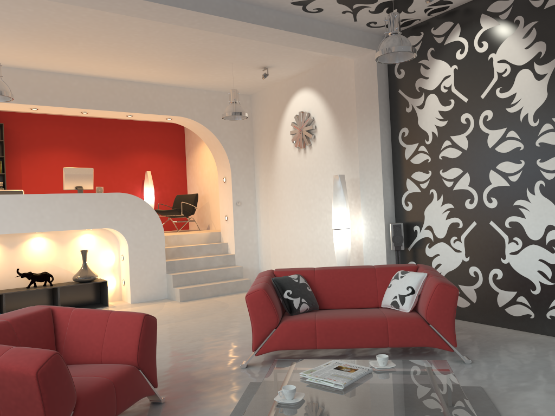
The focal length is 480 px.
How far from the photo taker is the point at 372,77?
20.1 ft

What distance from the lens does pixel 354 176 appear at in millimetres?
6753

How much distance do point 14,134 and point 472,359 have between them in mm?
8970

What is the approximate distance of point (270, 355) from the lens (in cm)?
446

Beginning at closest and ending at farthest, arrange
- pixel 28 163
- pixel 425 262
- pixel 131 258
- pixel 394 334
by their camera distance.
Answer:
pixel 394 334, pixel 425 262, pixel 131 258, pixel 28 163

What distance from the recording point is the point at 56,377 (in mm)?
2391

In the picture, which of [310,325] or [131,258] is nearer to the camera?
[310,325]

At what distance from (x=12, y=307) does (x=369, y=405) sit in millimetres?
6190

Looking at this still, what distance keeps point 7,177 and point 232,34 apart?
6.26m

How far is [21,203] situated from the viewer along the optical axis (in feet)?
21.9

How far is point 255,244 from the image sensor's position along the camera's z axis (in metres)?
8.83

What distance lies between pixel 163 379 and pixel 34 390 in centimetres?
171

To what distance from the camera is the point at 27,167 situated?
30.9ft

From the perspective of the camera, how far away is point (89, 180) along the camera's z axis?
25.6ft

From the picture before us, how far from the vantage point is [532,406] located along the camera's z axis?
309 cm

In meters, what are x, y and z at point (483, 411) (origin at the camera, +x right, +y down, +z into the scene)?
(1.29, 1.28, 3.01)

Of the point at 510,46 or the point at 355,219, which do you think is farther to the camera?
the point at 355,219

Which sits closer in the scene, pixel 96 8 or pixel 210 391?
pixel 210 391

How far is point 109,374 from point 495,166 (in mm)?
4177

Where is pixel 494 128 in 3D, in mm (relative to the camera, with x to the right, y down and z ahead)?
(2264, -836, 5025)

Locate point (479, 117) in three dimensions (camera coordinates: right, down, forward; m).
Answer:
(2.17, -0.97, 5.16)

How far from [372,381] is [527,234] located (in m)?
2.82

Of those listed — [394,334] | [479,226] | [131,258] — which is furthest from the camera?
[131,258]
